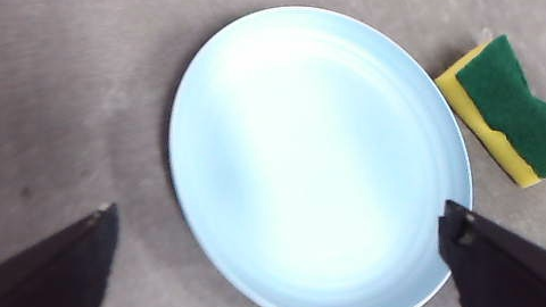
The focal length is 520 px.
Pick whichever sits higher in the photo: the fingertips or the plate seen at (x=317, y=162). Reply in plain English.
In the photo, the plate seen at (x=317, y=162) appears higher than the fingertips.

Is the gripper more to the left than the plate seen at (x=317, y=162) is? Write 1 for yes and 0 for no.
1

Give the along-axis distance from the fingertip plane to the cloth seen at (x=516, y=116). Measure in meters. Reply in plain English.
The forward distance from the fingertips along the tool axis to the cloth seen at (x=516, y=116) is 0.240 meters.

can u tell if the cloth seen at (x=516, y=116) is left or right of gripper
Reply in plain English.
Compared with the jaws, the cloth seen at (x=516, y=116) is off to the right.

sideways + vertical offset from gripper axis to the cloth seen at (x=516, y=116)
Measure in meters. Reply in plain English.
Aligning the claw with the cloth seen at (x=516, y=116) in the end effector's frame takes 0.172 meters to the right and 0.061 meters down.

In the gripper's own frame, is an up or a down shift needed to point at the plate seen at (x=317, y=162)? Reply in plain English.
In the tool frame, the vertical direction toward the plate seen at (x=317, y=162) is down.

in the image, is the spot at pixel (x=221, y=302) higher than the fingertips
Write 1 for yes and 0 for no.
0.

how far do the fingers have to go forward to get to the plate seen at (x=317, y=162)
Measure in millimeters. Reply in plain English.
The forward offset of the plate seen at (x=317, y=162) from the gripper's fingertips along the approach axis is 182 millimeters.

